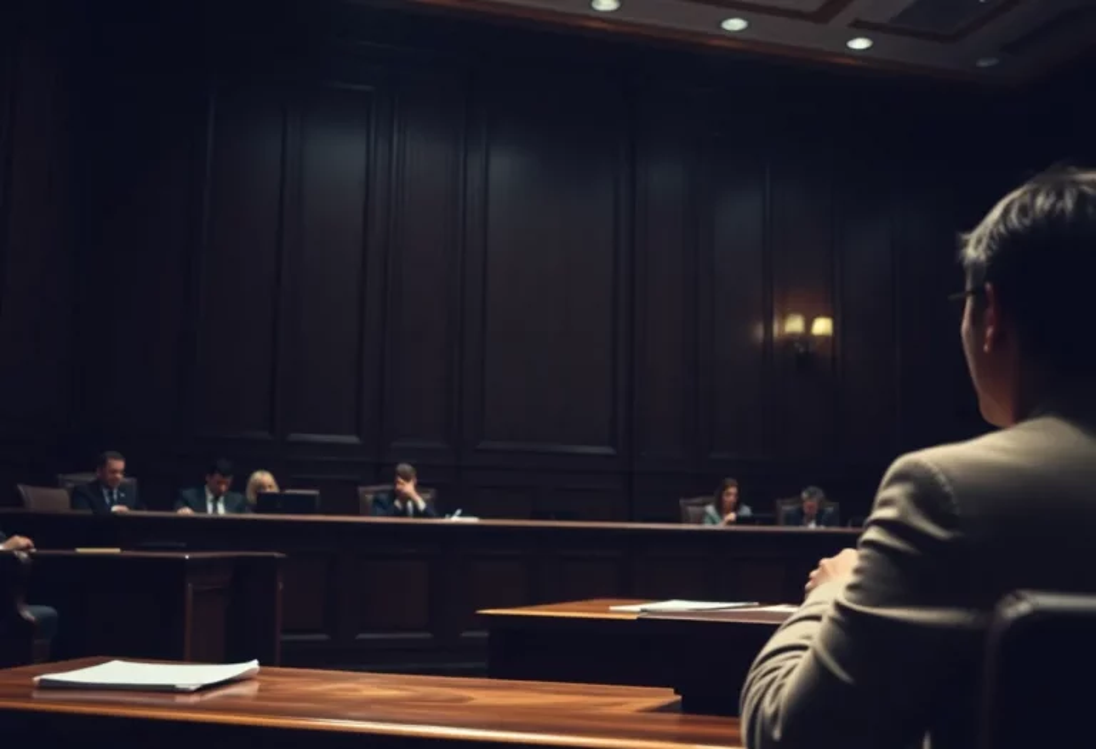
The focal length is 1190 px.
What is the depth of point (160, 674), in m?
1.543
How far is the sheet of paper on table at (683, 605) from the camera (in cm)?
196.1
